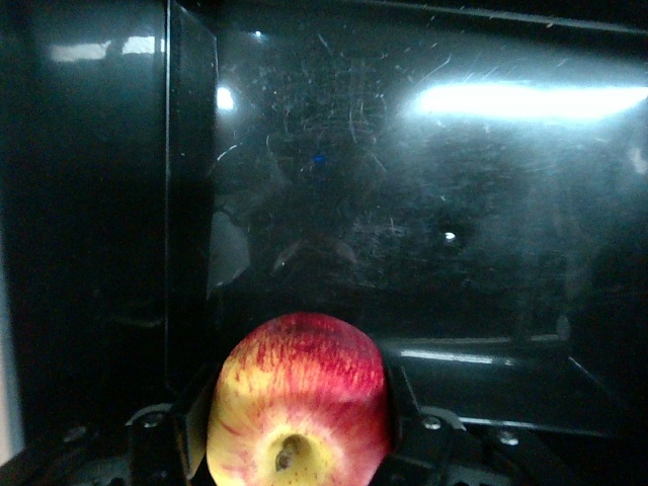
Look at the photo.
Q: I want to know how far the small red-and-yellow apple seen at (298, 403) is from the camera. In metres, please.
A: 0.123 metres
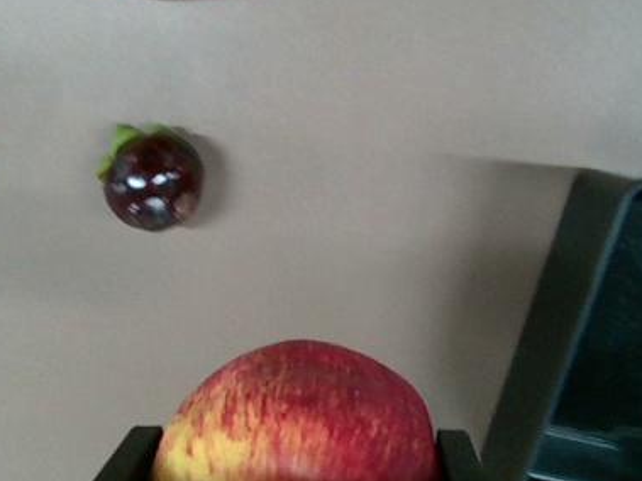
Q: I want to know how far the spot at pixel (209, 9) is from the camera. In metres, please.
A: 0.401 metres
